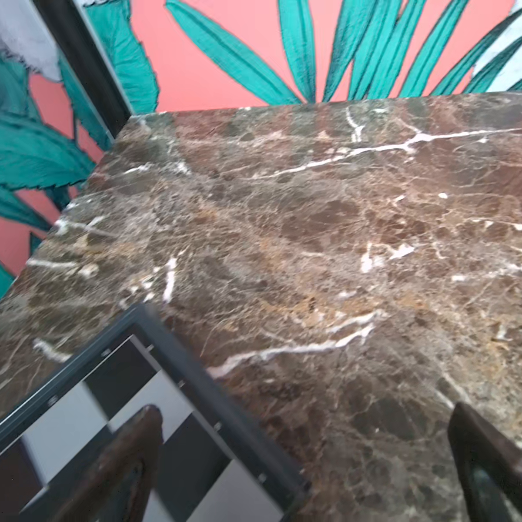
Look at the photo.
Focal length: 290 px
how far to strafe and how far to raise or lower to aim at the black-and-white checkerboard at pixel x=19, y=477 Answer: left: 0.116 m, then down: 0.045 m
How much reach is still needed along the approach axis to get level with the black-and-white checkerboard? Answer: approx. 0.009 m
